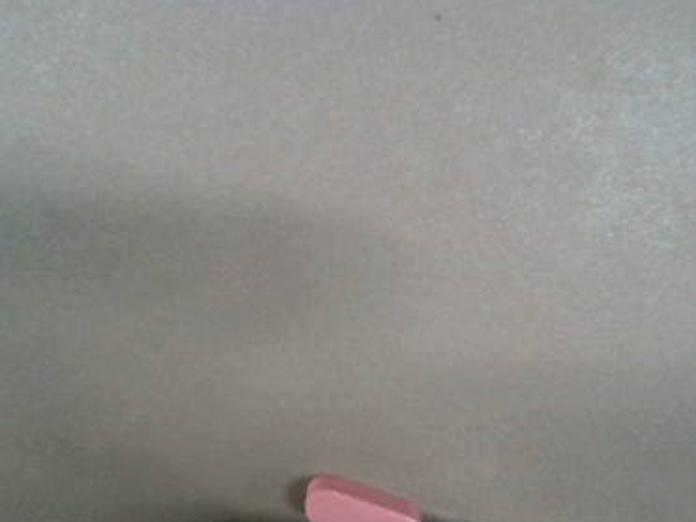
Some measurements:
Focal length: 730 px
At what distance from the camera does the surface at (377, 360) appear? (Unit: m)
The surface at (377, 360) is at a depth of 0.145 m.
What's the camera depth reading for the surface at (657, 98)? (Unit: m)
As far as I can tell, the surface at (657, 98) is 0.140 m from the camera.
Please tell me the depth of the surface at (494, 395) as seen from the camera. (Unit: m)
The estimated depth of the surface at (494, 395) from the camera is 0.145 m.
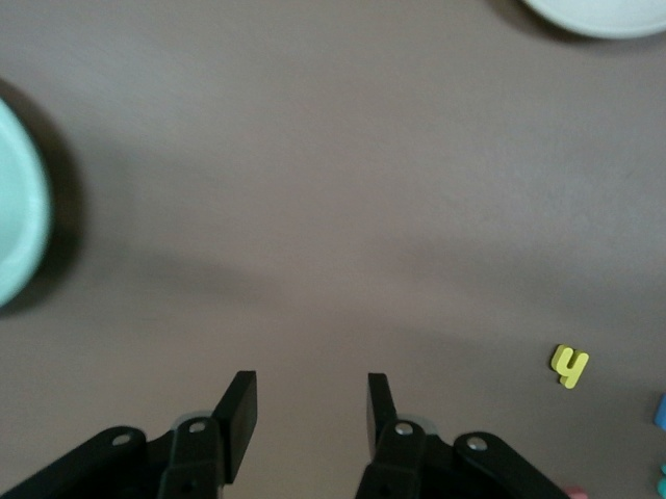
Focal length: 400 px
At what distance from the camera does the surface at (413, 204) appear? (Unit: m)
The surface at (413, 204) is at a depth of 0.312 m.
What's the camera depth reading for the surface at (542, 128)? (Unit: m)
As far as I can tell, the surface at (542, 128) is 0.301 m from the camera.
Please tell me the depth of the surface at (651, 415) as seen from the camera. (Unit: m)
The estimated depth of the surface at (651, 415) from the camera is 0.349 m.
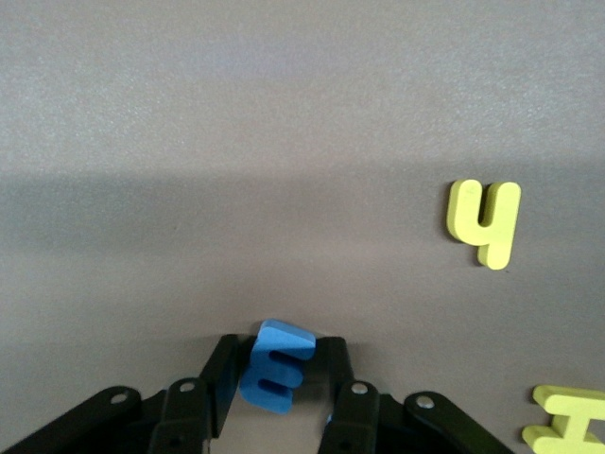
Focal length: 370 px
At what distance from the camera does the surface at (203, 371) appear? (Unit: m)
The surface at (203, 371) is at a depth of 0.133 m.
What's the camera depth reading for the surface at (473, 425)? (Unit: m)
As far as I can tell, the surface at (473, 425) is 0.098 m from the camera.
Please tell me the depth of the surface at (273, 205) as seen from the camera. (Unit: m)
The estimated depth of the surface at (273, 205) from the camera is 0.142 m.
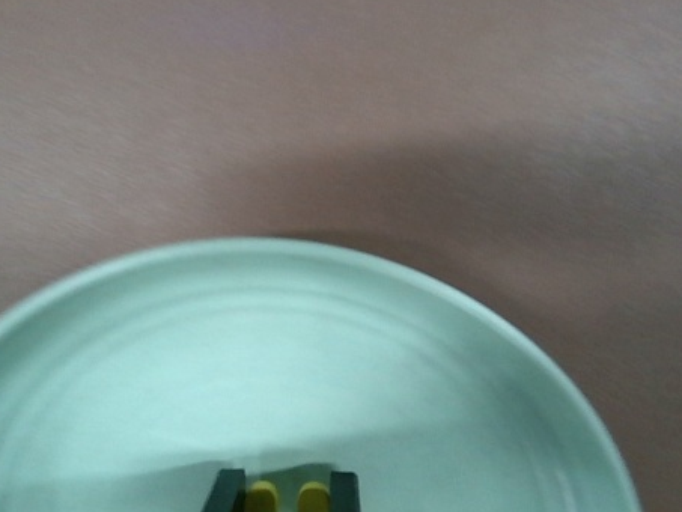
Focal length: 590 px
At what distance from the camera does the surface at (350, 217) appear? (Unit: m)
The surface at (350, 217) is at a depth of 0.159 m.
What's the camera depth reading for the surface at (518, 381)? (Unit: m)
As far as I can tell, the surface at (518, 381) is 0.146 m from the camera.
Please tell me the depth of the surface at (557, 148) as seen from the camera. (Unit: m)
The estimated depth of the surface at (557, 148) from the camera is 0.160 m.
